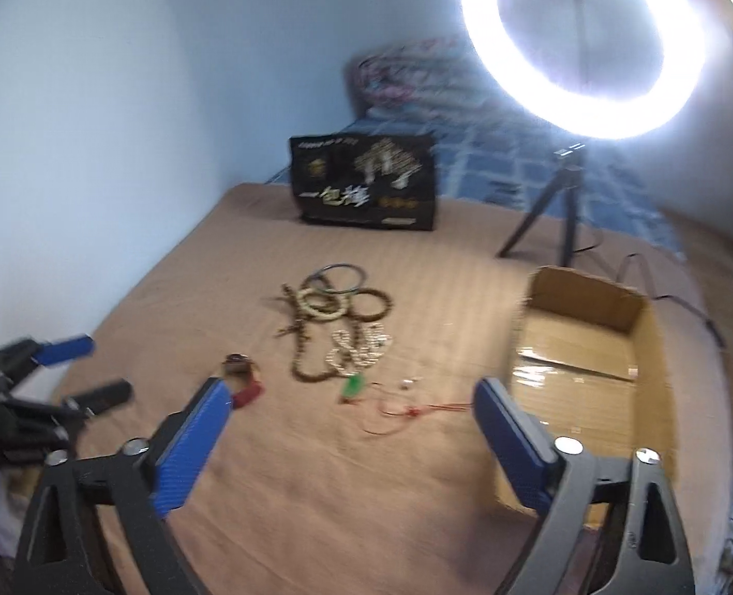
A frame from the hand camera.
* **depth of point [394, 140]:** 16.5in.
* **distance between point [265, 537] and point [455, 285]:** 14.3in.
* **range to point [455, 285]:** 16.0in.
